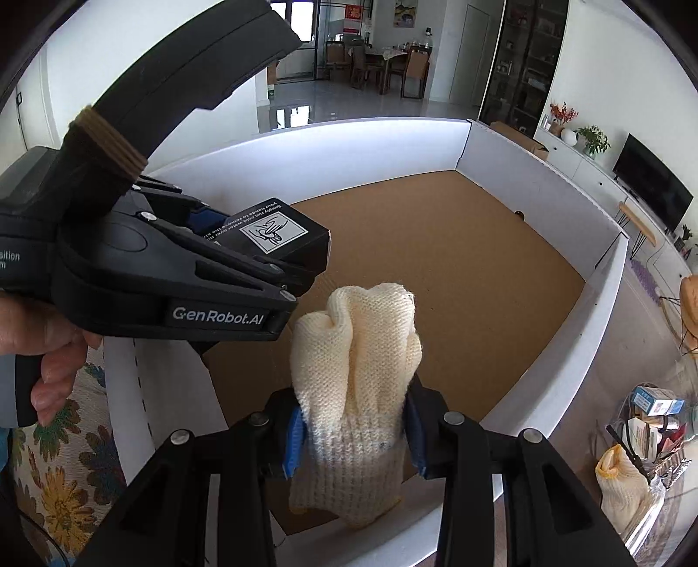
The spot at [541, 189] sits 285 millimeters from the camera.
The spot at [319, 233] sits 139 millimeters from the camera.
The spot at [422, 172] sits 358 millimeters from the camera.
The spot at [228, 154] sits 197 millimeters from the camera.
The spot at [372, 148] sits 281 millimeters from the camera.
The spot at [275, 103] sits 2557 millimeters from the camera.
